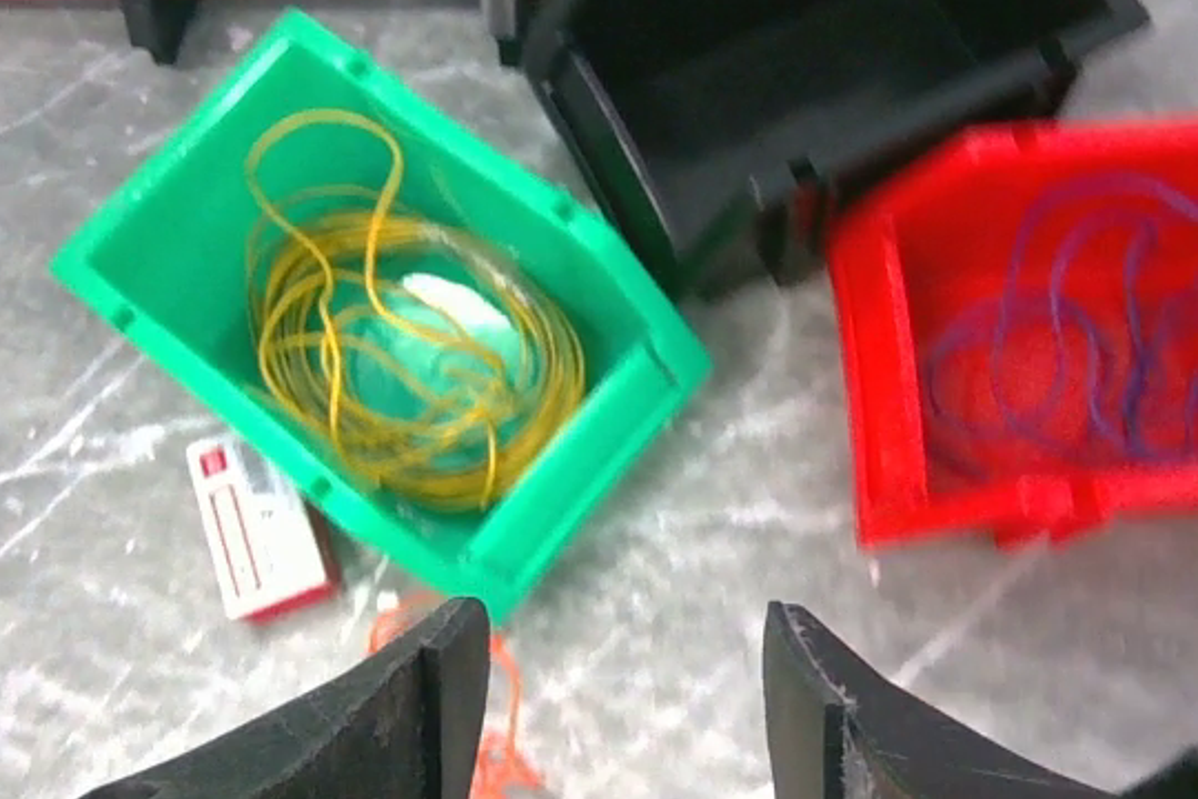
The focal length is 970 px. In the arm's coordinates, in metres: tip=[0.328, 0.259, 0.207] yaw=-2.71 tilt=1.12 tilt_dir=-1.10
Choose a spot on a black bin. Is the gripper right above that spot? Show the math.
Black bin: at (744, 94)
Going straight down, the gripper lands at: (685, 698)
Error right in the picture ≈ 0.025 m
Error up in the picture ≈ 0.242 m
Picture right, in the arm's axes = (cos(yaw), sin(yaw)) = (cos(-2.71), sin(-2.71)) = (-0.908, -0.418)
Picture up, in the arm's axes = (-sin(yaw), cos(yaw)) = (0.418, -0.908)
Move = error right × picture right + error up × picture up = 0.025 × (-0.908, -0.418) + 0.242 × (0.418, -0.908) = (0.078, -0.230) m
Goal = tip + move = (0.328, 0.259) + (0.078, -0.230) = (0.406, 0.029) m
Distance to move = √(0.078² + (-0.230)²) = 0.243 m
Lined up (within 0.02 m)? 0.243 ≥ 0.02, so no
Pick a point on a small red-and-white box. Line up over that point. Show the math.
Small red-and-white box: at (273, 564)
Going straight down, the gripper lands at: (685, 698)
Error right in the picture ≈ -0.146 m
Error up in the picture ≈ 0.045 m
Picture right, in the arm's axes = (cos(yaw), sin(yaw)) = (cos(-2.71), sin(-2.71)) = (-0.908, -0.418)
Picture up, in the arm's axes = (-sin(yaw), cos(yaw)) = (0.418, -0.908)
Move = error right × picture right + error up × picture up = -0.146 × (-0.908, -0.418) + 0.045 × (0.418, -0.908) = (0.151, 0.020) m
Goal = tip + move = (0.328, 0.259) + (0.151, 0.020) = (0.479, 0.279) m
Distance to move = √(0.151² + 0.020²) = 0.152 m
Lined up to begin with (within 0.02 m)? 0.152 ≥ 0.02, so no
